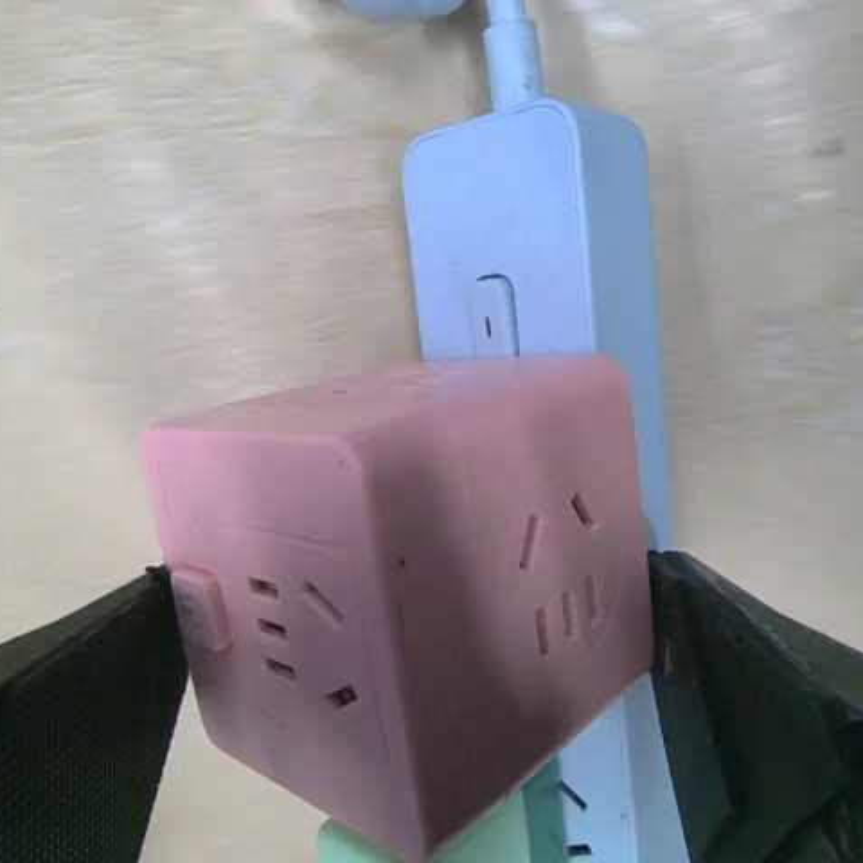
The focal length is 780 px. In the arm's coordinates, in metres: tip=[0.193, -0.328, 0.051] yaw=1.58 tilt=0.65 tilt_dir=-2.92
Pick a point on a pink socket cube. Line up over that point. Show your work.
Pink socket cube: pixel (401, 504)
Going straight down, the gripper lands at: (432, 564)
Offset right in the picture ≈ 0.007 m (as if seen from straight overhead; perspective puts the point's pixel left of the landing spot)
Offset up in the picture ≈ 0.029 m
Picture right, in the arm's axes = (cos(yaw), sin(yaw)) = (cos(1.58), sin(1.58)) = (-0.009, 1.000)
Picture up, in the arm's axes = (-sin(yaw), cos(yaw)) = (-1.000, -0.009)
Move = offset right * picture right + offset up * picture up = 0.007 * (-0.009, 1.000) + 0.029 * (-1.000, -0.009) = (-0.029, 0.007) m
Target = tip + move = (0.193, -0.328) + (-0.029, 0.007) = (0.164, -0.321) m
Length of the move = sqrt((-0.029)^2 + 0.007^2) = 0.030 m
Lined up before moving (within 0.02 m)? 0.030 >= 0.02, so no
